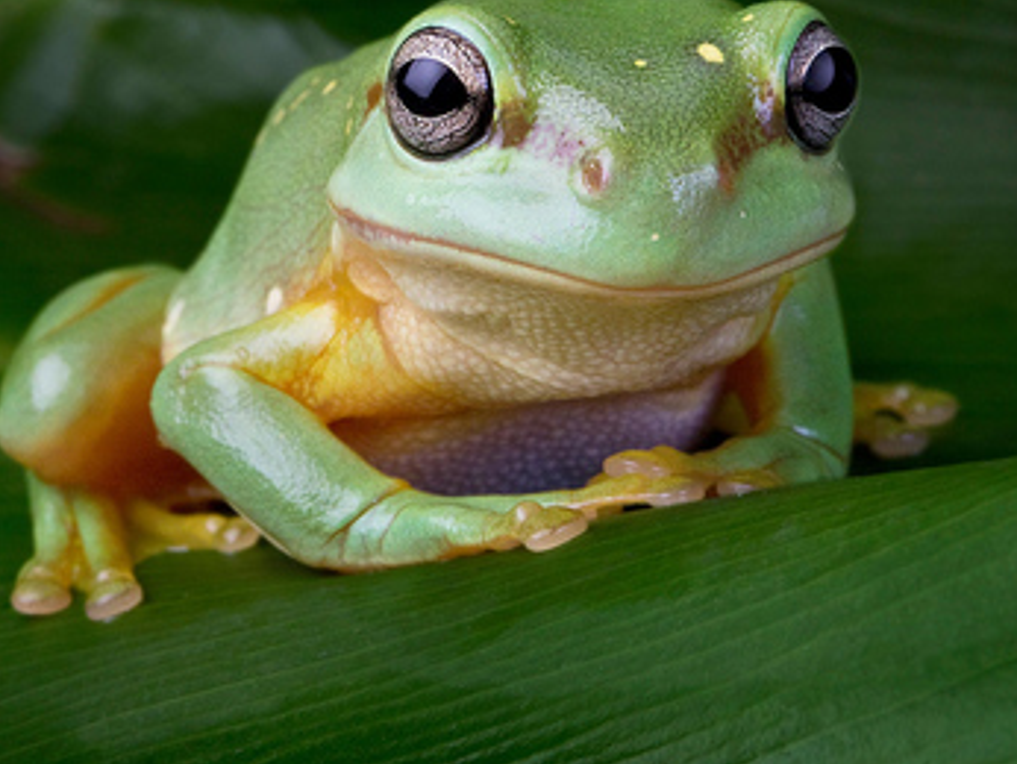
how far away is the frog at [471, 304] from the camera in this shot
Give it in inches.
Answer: 6.2
